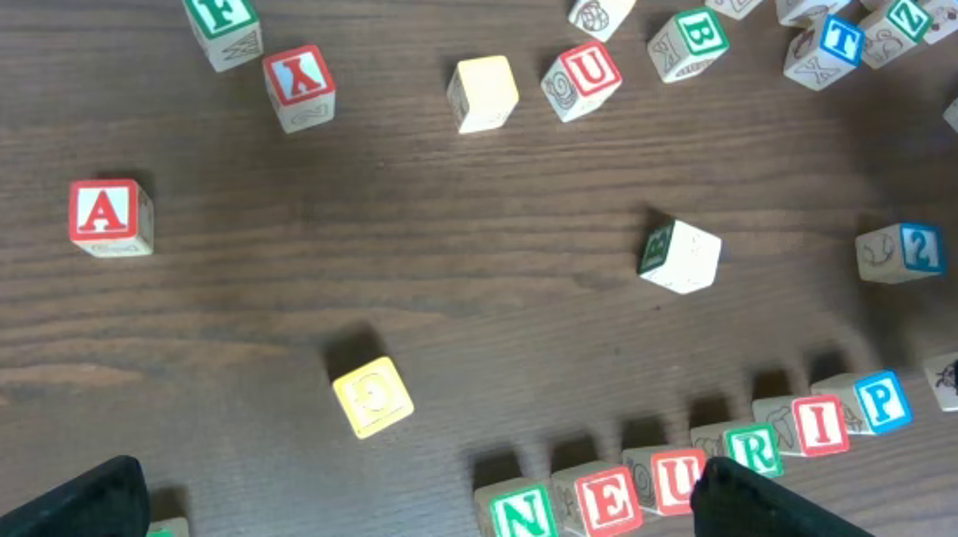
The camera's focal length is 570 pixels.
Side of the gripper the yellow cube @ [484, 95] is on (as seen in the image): right
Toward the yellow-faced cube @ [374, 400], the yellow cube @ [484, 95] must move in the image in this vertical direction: down.
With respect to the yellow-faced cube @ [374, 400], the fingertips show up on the right side of the frame.
